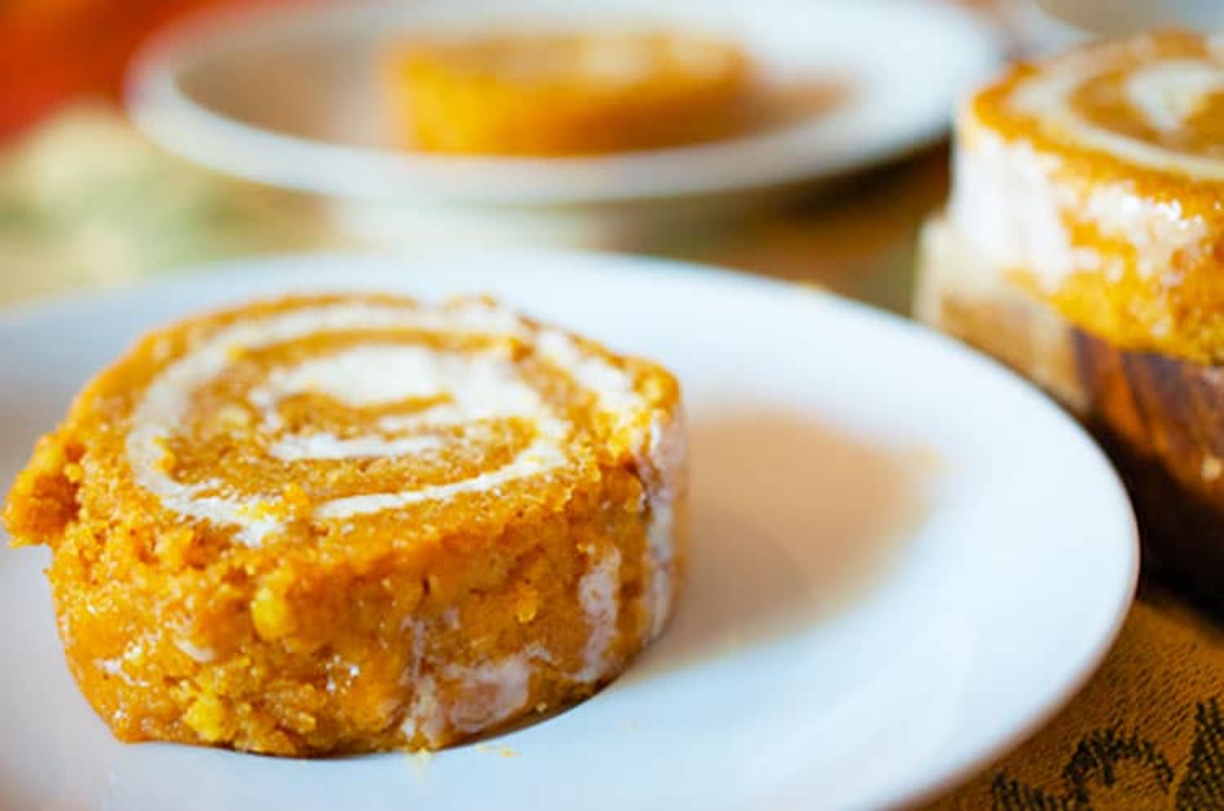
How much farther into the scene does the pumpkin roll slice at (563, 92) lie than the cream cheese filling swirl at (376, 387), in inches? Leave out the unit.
5.0
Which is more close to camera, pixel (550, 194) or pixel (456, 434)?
pixel (456, 434)
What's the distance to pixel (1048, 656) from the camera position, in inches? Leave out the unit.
10.1
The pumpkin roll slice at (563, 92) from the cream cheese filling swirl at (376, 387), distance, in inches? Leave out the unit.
5.6
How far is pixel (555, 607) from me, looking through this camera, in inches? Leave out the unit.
10.7
